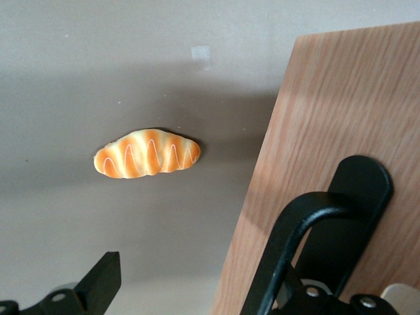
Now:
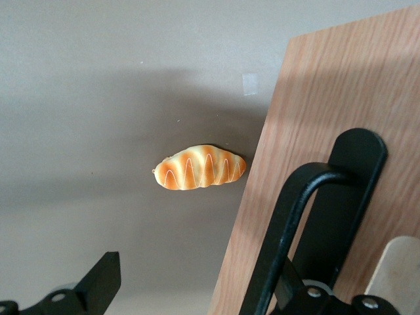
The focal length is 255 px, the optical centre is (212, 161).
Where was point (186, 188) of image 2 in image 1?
[130, 176]
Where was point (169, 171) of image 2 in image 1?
[108, 159]
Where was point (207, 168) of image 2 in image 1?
[149, 155]
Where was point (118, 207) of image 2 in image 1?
[61, 196]
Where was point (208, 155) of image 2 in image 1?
[150, 141]
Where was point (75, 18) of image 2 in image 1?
out of view
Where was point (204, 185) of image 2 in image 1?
[150, 173]
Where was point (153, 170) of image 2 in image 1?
[93, 157]
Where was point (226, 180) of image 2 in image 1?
[177, 167]
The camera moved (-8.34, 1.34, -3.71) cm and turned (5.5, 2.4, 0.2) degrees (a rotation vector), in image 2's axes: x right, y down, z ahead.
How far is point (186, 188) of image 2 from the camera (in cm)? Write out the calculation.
Same point in image 1: (130, 176)
Lens distortion: small
Without the rotation = (130, 176) rotated by (-5.5, -2.4, -0.2) degrees = (117, 202)
Disparity in x = 117 - 186 = -69 px
Pixels from centre = 117 - 212 = -95 px
Depth = (focal length · move right - pixels from centre · move ahead) / disparity = (255 · (-8.34) - (-95) · (-3.71)) / (-69) = (-2126.7 - 352.45) / (-69) = -2479.15 / (-69) = 35.9 cm
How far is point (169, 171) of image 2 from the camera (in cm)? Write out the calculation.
Same point in image 1: (108, 159)
Lens distortion: small
Without the rotation = (108, 159) rotated by (-5.5, -2.4, -0.2) degrees = (95, 184)
Disparity in x = 95 - 169 = -74 px
Pixels from centre = 95 - 212 = -117 px
Depth = (focal length · move right - pixels from centre · move ahead) / disparity = (255 · (-8.34) - (-117) · (-3.71)) / (-74) = (-2126.7 - 434.07) / (-74) = -2560.77 / (-74) = 34.6 cm
